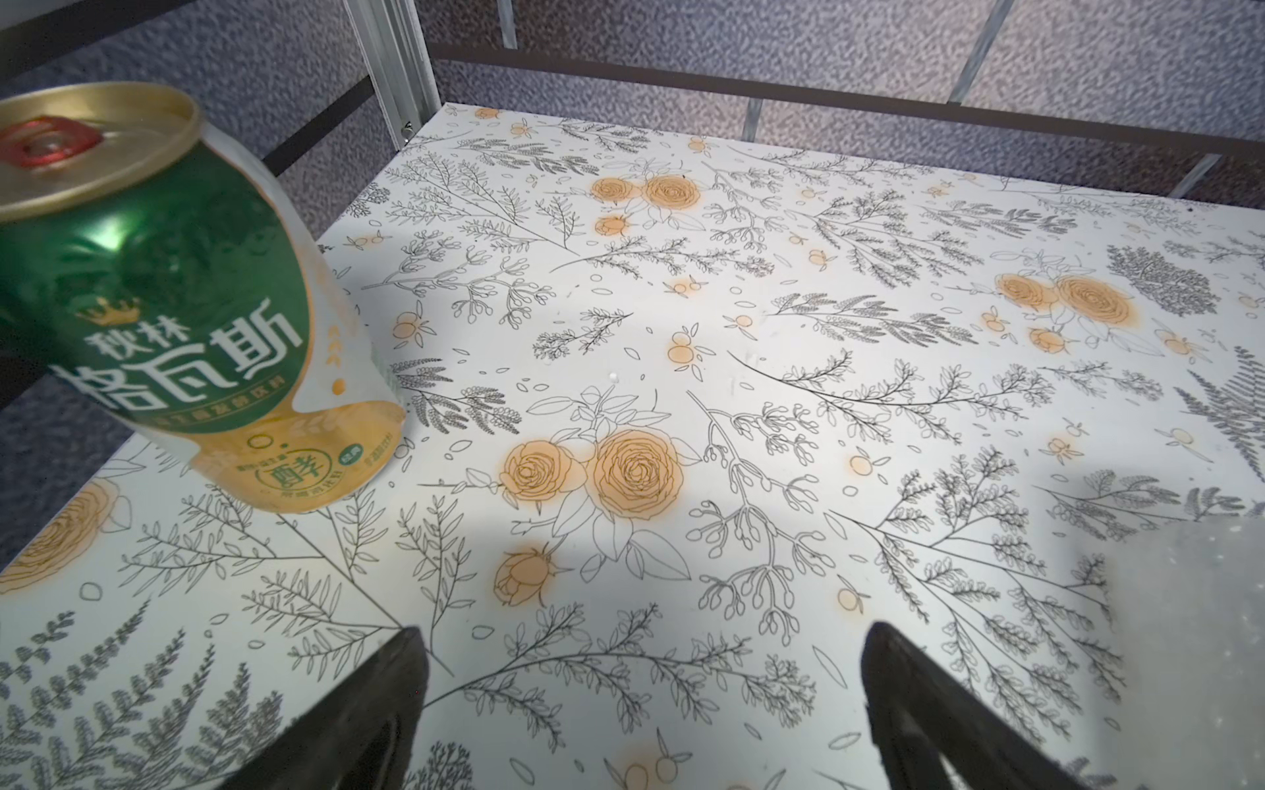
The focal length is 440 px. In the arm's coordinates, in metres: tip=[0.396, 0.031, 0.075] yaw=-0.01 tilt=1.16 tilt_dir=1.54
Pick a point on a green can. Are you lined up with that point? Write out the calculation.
Green can: at (171, 288)
Going straight down, the gripper lands at: (630, 688)
Gap right in the picture: about -0.103 m
Gap up in the picture: about 0.056 m
Picture right, in the arm's axes = (cos(yaw), sin(yaw)) = (cos(-0.01), sin(-0.01)) = (1.000, -0.010)
Picture up, in the arm's axes = (-sin(yaw), cos(yaw)) = (0.010, 1.000)
Move = gap right * picture right + gap up * picture up = -0.103 * (1.000, -0.010) + 0.056 * (0.010, 1.000) = (-0.102, 0.057) m
Goal = tip + move = (0.396, 0.031) + (-0.102, 0.057) = (0.294, 0.088) m
Length of the move = sqrt((-0.102)^2 + 0.057^2) = 0.117 m
Lined up (within 0.02 m)? 0.117 >= 0.02, so no
